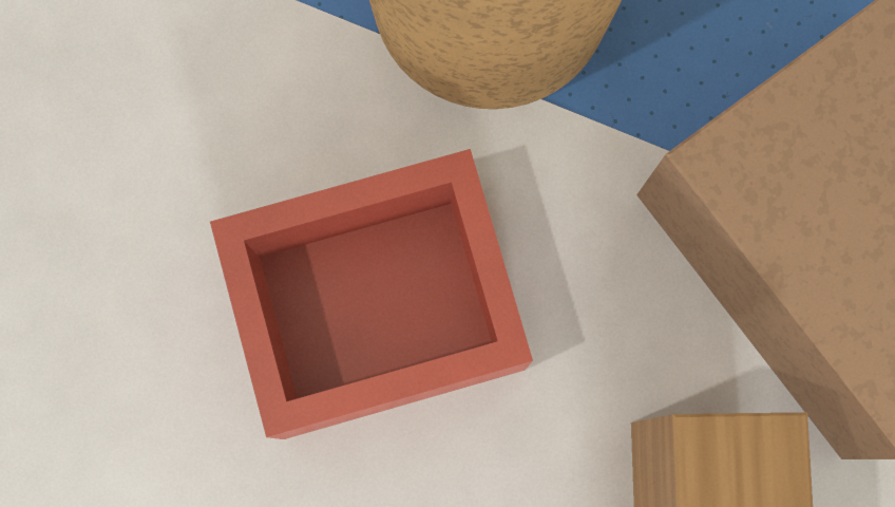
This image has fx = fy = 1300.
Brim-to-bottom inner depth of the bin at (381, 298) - 3.1 centimetres
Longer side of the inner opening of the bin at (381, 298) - 6.1 centimetres
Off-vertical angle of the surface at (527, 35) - 1°
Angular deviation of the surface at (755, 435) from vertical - 90°
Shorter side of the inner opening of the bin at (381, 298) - 4.7 centimetres
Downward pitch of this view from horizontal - 81°
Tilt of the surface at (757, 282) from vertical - 0°
